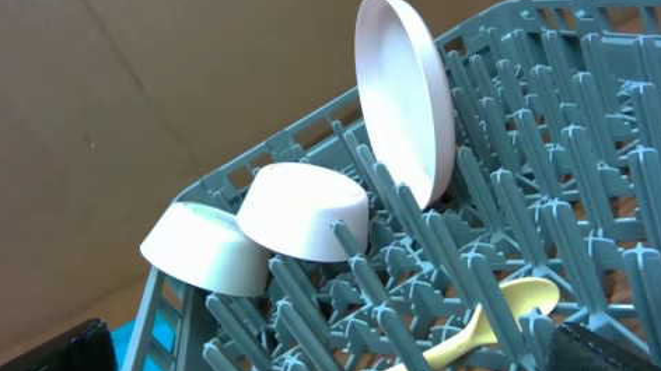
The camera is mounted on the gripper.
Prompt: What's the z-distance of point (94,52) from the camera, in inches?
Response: About 21 in

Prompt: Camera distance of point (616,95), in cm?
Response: About 40 cm

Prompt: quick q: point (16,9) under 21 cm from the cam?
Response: No

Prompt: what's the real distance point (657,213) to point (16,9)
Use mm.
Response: About 634 mm

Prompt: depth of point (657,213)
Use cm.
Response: About 24 cm

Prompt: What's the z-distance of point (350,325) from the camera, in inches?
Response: About 13 in

